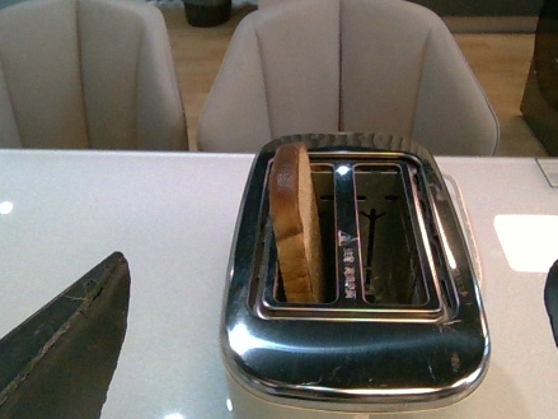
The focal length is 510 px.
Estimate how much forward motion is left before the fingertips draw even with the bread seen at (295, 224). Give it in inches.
6.9 in
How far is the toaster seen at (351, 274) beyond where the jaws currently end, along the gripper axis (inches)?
6.2 in
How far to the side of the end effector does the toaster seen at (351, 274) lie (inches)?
Right: 1.0 in
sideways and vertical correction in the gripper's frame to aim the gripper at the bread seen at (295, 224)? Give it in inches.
Left: 0.3 in / down: 4.8 in
